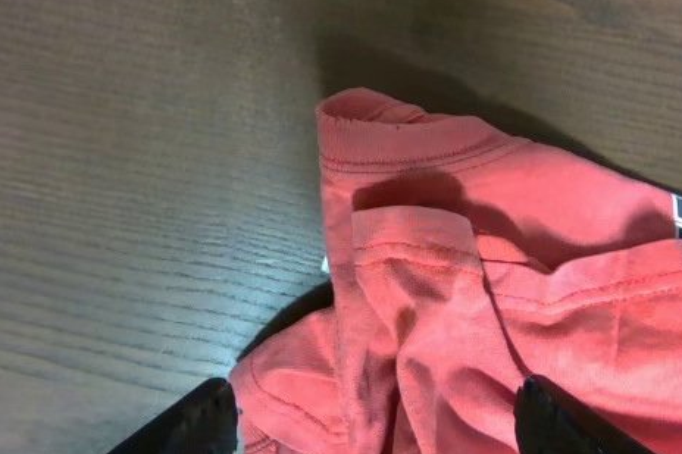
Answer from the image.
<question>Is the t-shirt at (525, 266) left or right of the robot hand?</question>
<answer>Right.</answer>
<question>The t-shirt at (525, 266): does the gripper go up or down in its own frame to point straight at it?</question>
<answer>Down.</answer>
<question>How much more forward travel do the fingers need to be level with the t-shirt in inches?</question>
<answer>3.9 inches.</answer>
